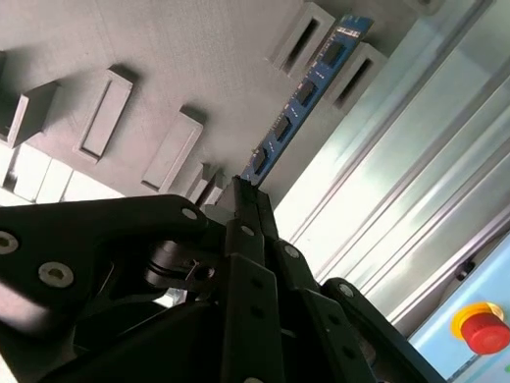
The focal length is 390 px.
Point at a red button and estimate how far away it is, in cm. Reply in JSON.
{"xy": [485, 333], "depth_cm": 26.3}
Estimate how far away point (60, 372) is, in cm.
6.1
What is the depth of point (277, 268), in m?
0.118
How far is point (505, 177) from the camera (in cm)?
26.3
